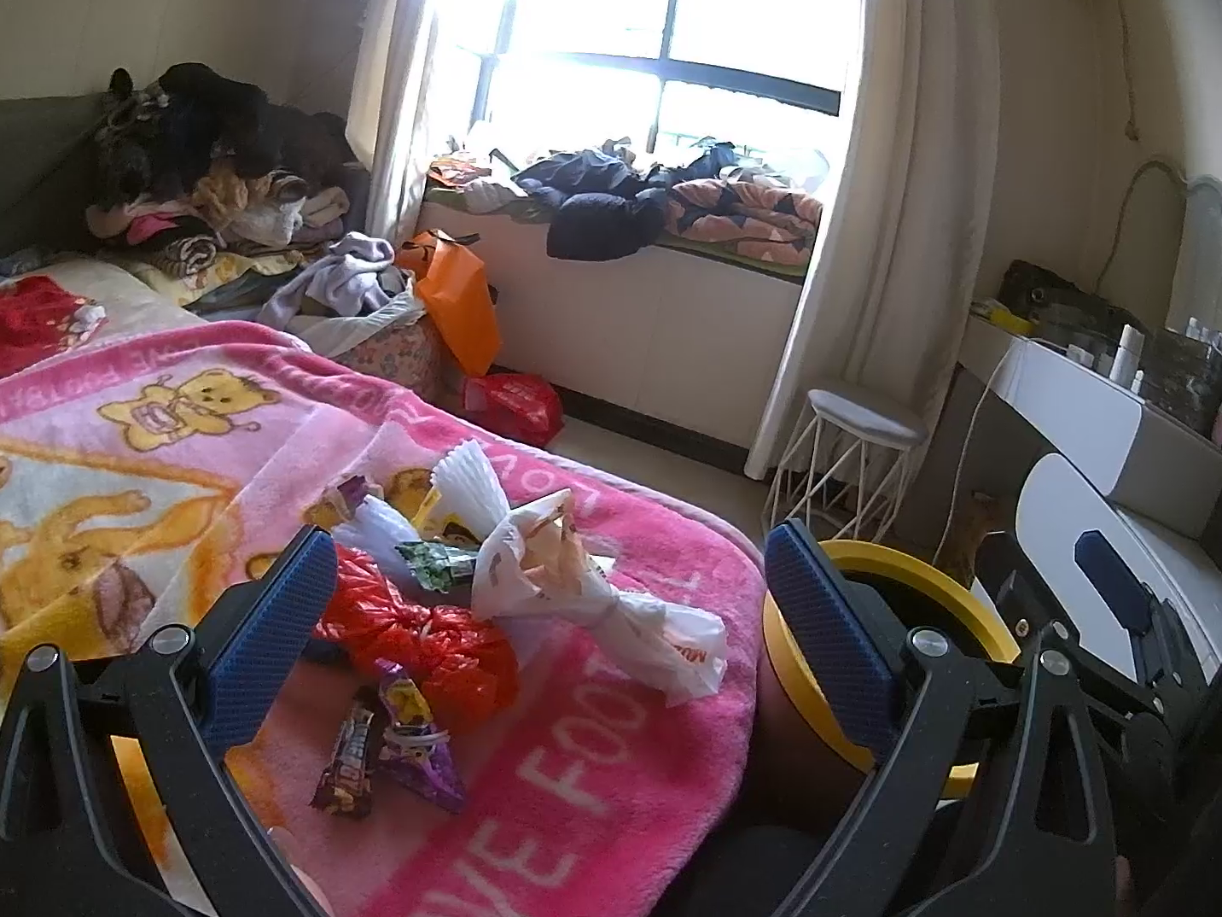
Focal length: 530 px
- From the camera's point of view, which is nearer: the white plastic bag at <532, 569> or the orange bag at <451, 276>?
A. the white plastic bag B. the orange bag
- A.
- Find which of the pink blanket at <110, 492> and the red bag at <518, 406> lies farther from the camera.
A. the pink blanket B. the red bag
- B.
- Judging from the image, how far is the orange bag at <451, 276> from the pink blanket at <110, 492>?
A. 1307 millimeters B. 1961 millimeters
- A.
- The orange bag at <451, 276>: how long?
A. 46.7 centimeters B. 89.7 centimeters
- A.
